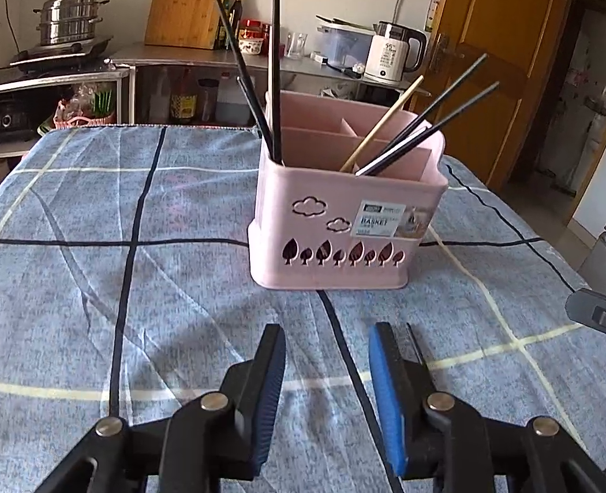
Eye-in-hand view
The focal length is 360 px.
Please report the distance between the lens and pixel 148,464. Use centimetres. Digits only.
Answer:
6.6
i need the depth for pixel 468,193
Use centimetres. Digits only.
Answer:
54.4
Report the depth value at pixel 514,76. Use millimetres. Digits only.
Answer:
1409
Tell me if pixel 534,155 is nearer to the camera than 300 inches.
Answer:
yep
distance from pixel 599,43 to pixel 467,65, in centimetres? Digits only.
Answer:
249.9
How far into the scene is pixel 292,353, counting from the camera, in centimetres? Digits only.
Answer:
24.3
